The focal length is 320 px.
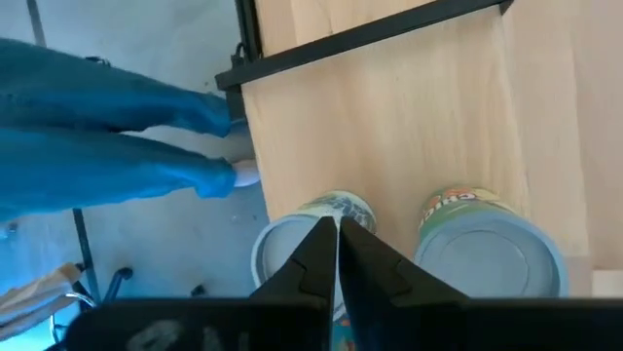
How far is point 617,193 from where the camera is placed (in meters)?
0.308

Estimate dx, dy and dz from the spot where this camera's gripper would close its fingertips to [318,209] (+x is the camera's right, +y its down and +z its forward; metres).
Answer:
(-0.005, 0.003, 0.087)

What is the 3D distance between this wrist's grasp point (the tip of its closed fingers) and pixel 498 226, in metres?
0.085

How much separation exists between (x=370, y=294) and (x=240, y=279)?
1.506 meters

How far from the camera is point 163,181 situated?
985mm

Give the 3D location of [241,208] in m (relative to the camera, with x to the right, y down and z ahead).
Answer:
(-0.301, 0.149, 1.400)

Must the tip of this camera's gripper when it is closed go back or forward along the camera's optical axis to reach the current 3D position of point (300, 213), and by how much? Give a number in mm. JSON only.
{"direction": "forward", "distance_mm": 72}

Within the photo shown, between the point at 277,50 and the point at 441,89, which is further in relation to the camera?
the point at 277,50

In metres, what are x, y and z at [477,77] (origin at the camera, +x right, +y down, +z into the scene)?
(0.111, -0.064, 0.207)

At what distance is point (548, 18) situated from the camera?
30.6 centimetres

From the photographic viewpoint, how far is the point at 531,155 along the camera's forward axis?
12.91 inches

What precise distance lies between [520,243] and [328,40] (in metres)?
0.158

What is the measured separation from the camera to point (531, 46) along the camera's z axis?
0.314 meters

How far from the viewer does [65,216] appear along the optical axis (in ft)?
5.911

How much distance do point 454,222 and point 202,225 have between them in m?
1.475

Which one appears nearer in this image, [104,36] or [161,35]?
[161,35]

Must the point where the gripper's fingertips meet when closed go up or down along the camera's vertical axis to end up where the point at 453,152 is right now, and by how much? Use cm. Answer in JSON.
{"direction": "up", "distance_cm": 3.4}

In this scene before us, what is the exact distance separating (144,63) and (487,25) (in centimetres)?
159.6

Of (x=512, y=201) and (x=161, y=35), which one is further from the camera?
(x=161, y=35)

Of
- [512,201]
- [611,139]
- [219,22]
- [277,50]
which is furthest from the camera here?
[219,22]

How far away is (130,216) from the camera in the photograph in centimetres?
163.7

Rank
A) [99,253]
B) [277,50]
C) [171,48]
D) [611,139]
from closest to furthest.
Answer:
[611,139] < [277,50] < [171,48] < [99,253]

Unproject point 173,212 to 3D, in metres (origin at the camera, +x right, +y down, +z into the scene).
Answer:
(-0.664, 0.183, 1.535)

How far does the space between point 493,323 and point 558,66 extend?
14.84 inches

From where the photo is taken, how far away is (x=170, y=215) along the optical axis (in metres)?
1.546

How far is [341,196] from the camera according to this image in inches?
9.25

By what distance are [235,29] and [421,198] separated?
1263 millimetres
